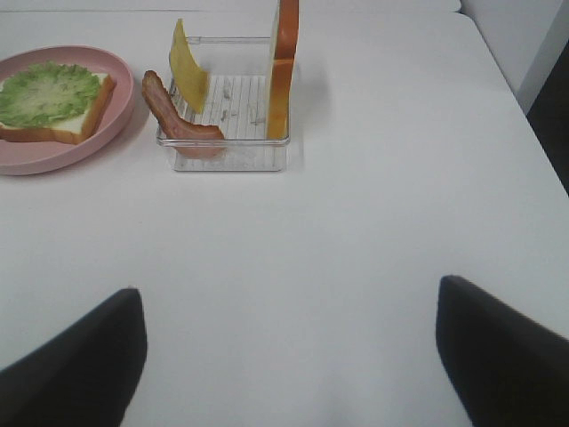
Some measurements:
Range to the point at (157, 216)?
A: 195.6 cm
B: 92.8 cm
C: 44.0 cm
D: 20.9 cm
C
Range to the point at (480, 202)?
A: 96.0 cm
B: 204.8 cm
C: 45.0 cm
C
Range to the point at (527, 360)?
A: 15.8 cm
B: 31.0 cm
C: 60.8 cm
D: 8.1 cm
D
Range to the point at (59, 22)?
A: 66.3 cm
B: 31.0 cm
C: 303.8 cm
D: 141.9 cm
A
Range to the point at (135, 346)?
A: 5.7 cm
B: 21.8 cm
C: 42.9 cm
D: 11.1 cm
D
